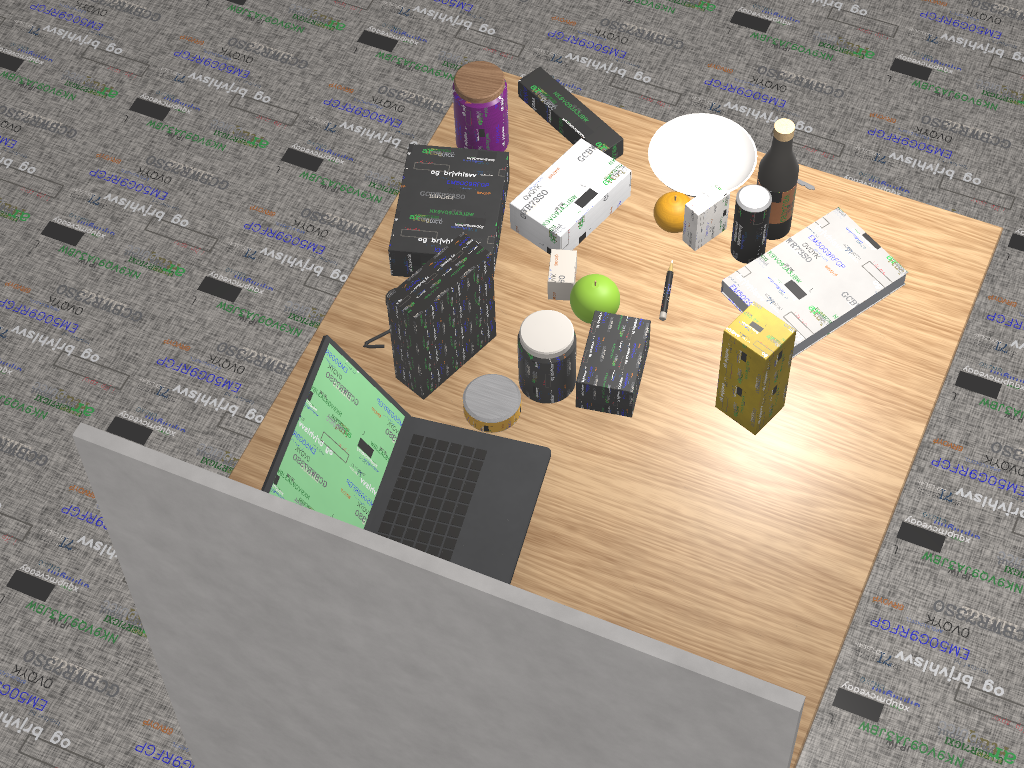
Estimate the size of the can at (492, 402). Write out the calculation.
Actual size ≈ 8.8 cm
Opposite edges: (492, 374), (492, 432)
Size in the image = 432 − 374 = 58 px
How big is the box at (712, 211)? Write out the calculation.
Actual size ≈ 8.5 cm
Opposite edges: (683, 232), (729, 199)
Size in the image = √((729 − 683)² + (232 − 199)²) = 57 px
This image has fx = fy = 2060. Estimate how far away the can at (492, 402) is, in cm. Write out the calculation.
Depth = focal length × actual size ÷ size in the image = 2060 × 8.8 ÷ 58 = 312.6 cm
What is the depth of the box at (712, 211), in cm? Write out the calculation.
Depth = focal length × actual size ÷ size in the image = 2060 × 8.5 ÷ 57 = 307.2 cm
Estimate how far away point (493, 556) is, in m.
2.862
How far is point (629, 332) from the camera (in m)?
3.002
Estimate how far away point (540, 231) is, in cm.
314.0
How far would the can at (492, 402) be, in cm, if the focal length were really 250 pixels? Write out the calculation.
Depth = focal length × actual size ÷ size in the image = 250 × 8.8 ÷ 58 = 37.9 cm
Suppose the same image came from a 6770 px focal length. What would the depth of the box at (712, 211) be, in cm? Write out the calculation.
Depth = focal length × actual size ÷ size in the image = 6770 × 8.5 ÷ 57 = 1009.6 cm
